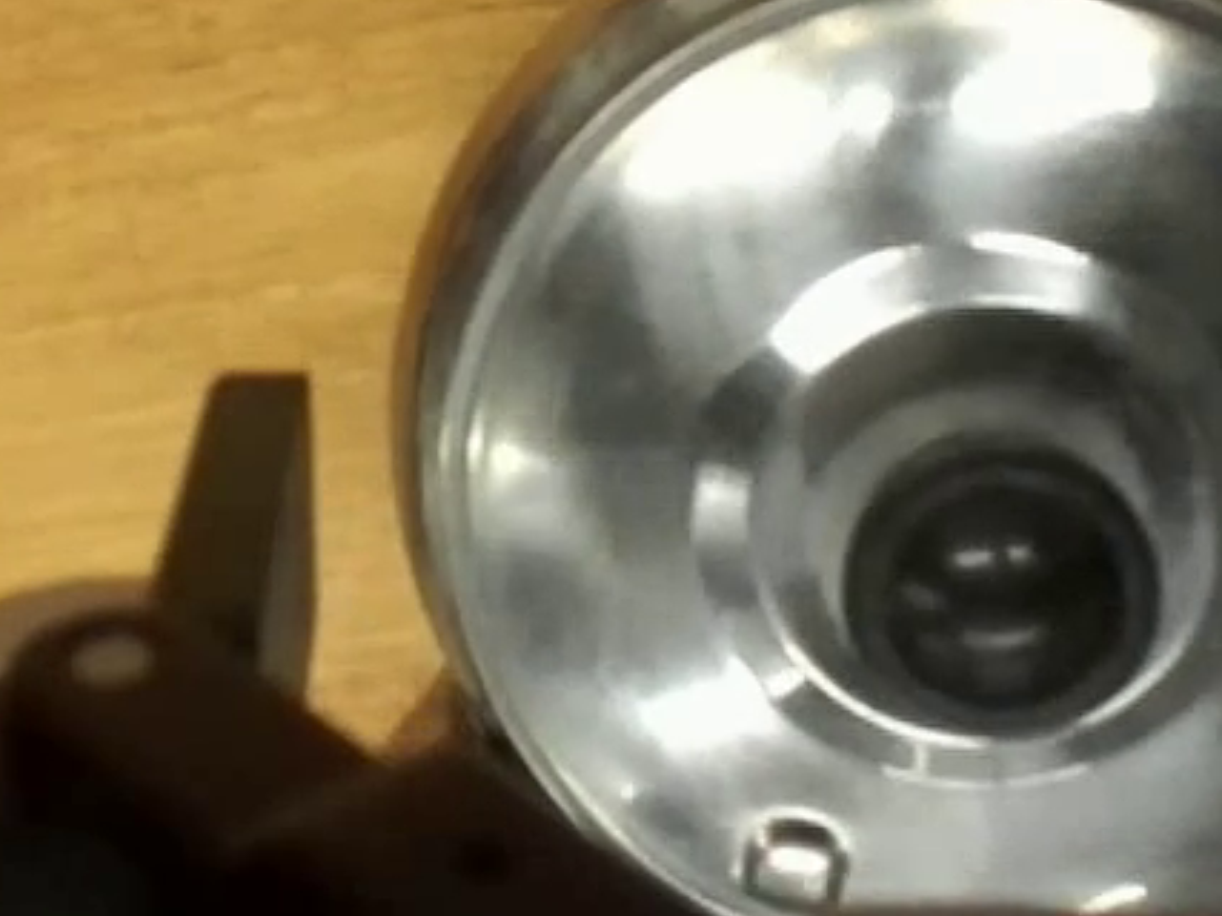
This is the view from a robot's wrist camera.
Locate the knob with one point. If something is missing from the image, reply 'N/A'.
(997, 582)
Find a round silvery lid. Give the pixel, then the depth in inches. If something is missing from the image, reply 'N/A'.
(651, 324), 7.1 in
